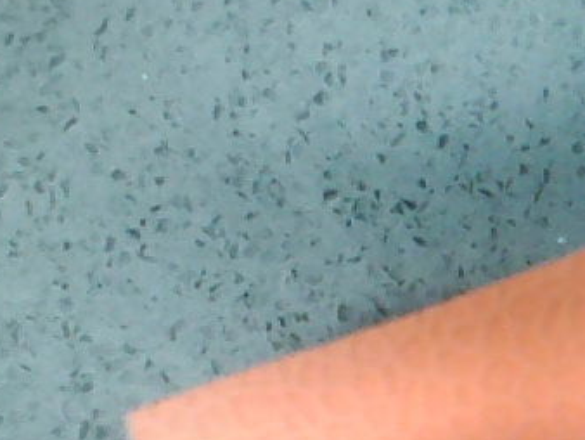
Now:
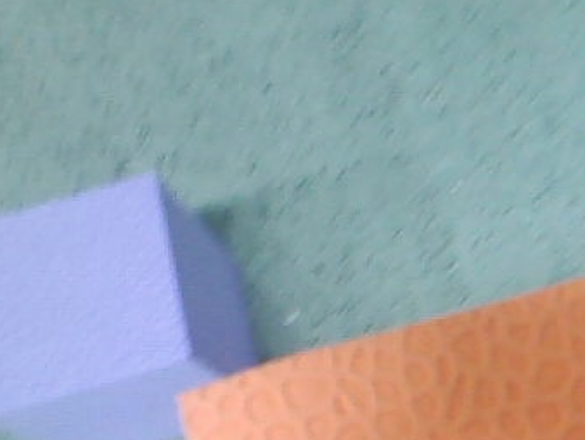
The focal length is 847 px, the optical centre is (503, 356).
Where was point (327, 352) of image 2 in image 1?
moved
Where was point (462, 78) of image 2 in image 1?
out of view
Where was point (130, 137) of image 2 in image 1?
out of view
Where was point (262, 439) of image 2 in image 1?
moved
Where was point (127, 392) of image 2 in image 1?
out of view
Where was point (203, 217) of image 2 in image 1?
out of view
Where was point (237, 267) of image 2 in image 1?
out of view
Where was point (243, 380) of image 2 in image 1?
moved
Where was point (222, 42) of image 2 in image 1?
out of view
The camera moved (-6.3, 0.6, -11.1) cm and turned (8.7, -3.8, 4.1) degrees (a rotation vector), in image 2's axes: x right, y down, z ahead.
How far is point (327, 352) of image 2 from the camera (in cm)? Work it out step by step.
Same point in image 1: it moved, so can't triangulate
Depth ≈ 9.4 cm
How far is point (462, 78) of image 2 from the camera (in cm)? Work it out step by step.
Same point in image 1: out of view, so can't triangulate
Depth ≈ 31.5 cm
